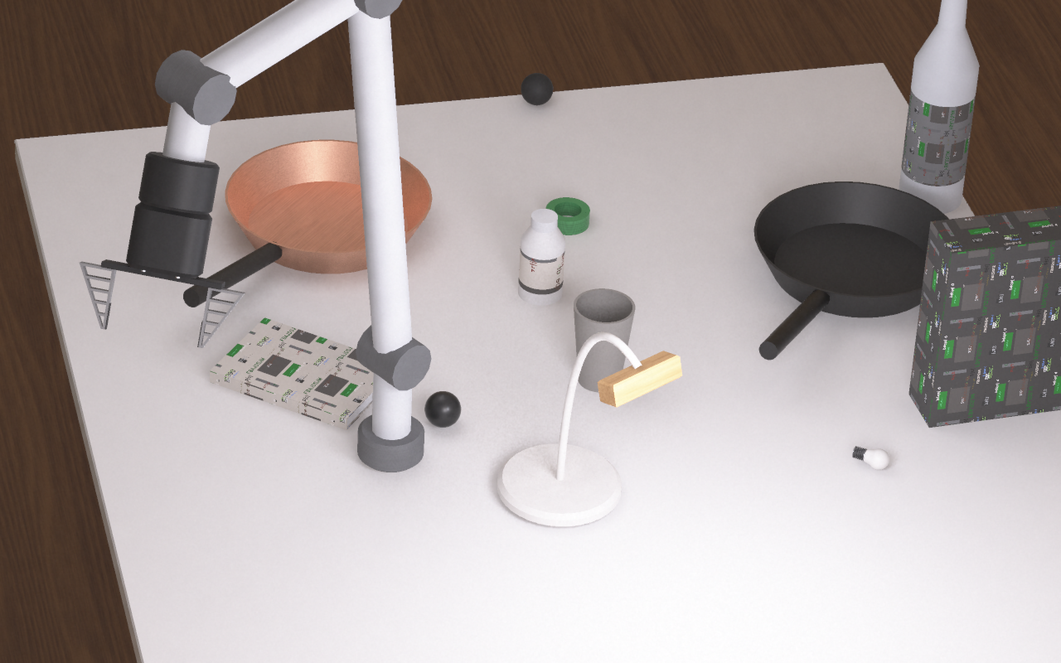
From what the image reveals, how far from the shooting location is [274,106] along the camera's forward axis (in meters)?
6.033

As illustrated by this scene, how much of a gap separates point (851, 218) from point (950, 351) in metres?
0.412

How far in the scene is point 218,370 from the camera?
13.790 ft

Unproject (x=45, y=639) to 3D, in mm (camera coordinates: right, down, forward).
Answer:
(-626, 397, 4951)

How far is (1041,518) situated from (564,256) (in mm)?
637

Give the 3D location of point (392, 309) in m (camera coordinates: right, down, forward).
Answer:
(-0.143, -0.023, 3.978)

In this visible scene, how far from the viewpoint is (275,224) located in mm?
4465

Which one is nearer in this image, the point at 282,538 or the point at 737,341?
the point at 282,538

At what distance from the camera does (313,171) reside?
4541 mm

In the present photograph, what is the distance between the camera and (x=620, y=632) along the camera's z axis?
153.24 inches

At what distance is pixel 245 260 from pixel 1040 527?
938 mm

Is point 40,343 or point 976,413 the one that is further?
point 40,343

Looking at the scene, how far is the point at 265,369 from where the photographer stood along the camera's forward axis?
13.811 feet

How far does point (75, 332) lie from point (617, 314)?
0.604 m

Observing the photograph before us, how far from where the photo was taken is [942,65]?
444.3 centimetres

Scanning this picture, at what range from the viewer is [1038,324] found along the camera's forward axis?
4.160 m

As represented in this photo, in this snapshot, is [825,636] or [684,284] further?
[684,284]

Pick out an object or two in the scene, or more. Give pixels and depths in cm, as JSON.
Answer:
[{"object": "box", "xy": [990, 318], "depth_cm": 413.6}, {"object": "pan", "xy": [307, 210], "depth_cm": 449.1}]
